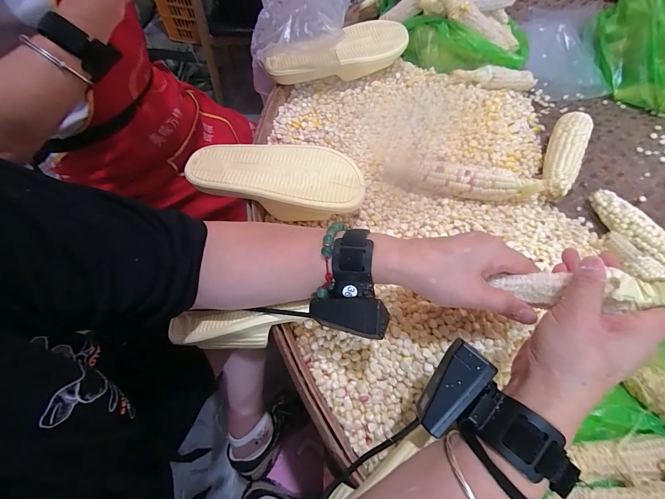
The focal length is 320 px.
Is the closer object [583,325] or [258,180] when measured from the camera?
[583,325]

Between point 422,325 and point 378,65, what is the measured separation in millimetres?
452

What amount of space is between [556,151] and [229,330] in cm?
54.3

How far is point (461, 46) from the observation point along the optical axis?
0.592 metres

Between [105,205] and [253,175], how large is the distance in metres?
0.204

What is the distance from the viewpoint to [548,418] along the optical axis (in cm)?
20.6

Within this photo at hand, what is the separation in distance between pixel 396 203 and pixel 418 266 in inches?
8.73

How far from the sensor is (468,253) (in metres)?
0.265

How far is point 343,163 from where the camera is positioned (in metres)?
0.438

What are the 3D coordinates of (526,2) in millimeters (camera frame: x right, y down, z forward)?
(485, -616, 792)

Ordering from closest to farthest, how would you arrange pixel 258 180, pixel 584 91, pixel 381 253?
pixel 381 253 < pixel 258 180 < pixel 584 91

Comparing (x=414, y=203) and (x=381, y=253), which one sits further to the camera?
(x=414, y=203)

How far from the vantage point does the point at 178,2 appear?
1.494 meters

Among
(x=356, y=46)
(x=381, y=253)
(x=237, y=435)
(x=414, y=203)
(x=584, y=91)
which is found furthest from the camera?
(x=584, y=91)

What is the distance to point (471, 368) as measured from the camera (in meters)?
0.235

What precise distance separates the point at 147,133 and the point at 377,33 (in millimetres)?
441

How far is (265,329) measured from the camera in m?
0.350

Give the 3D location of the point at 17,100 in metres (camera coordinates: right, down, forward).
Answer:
(-0.313, -0.148, 0.316)

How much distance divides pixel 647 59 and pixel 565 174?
0.422 m

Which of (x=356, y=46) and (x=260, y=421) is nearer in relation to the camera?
(x=356, y=46)

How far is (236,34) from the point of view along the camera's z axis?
1116mm

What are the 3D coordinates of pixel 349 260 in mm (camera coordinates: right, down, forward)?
(15, 10, 280)

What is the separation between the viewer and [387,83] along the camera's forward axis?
0.580 metres
